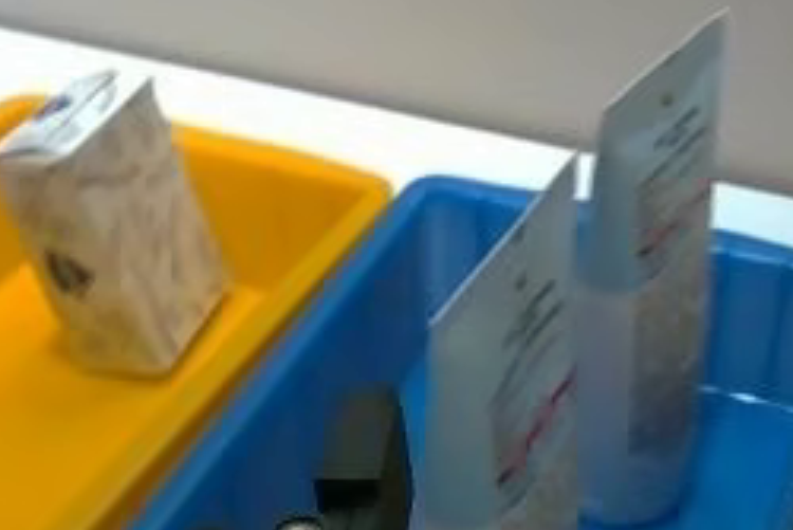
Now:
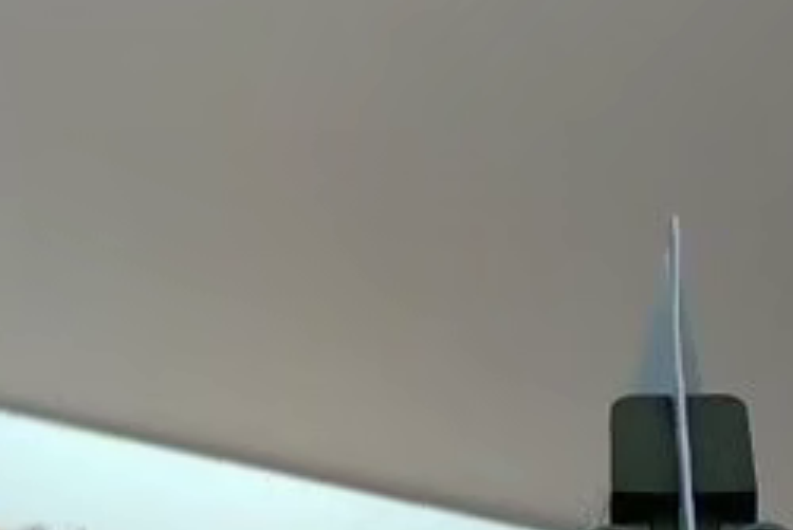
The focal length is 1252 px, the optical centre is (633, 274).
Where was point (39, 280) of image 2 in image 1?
out of view
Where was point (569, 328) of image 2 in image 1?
out of view
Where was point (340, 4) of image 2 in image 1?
out of view
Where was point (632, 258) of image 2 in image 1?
out of view
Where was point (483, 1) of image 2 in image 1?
out of view
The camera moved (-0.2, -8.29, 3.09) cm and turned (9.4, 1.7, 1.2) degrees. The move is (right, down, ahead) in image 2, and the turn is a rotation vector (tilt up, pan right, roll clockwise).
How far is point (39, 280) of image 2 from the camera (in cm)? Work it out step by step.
In image 1: out of view, so can't triangulate
Depth by eye ≈ 63.2 cm
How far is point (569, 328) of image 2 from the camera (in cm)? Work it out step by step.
In image 1: out of view, so can't triangulate
Depth by eye ≈ 57.2 cm
